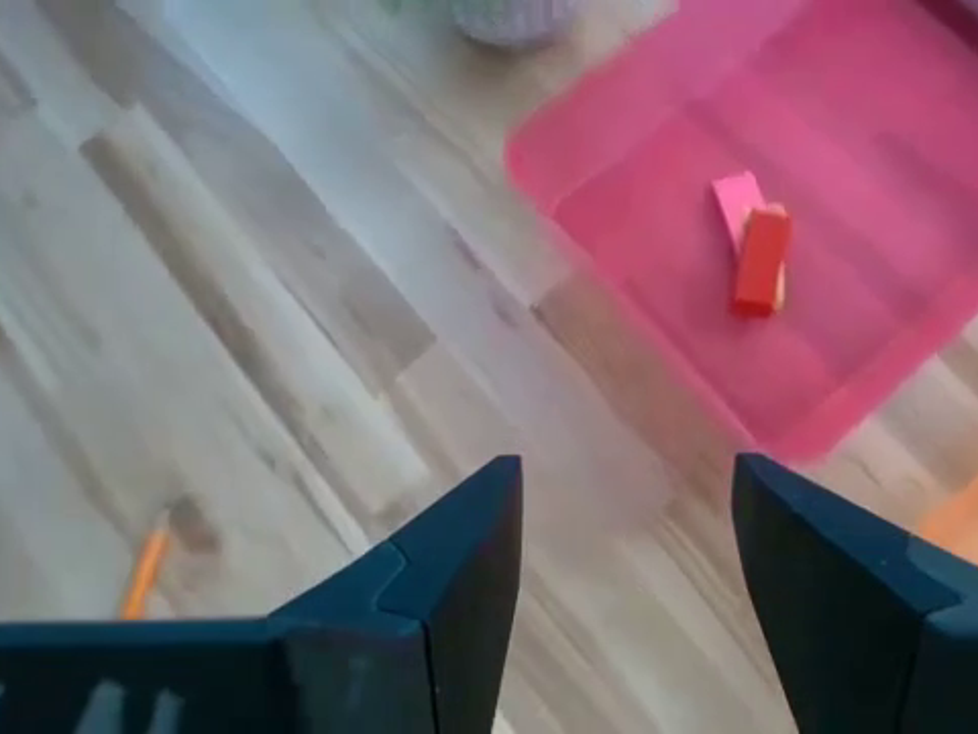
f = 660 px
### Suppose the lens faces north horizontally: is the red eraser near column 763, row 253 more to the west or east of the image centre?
east

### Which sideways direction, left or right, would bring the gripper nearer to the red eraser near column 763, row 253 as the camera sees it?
right

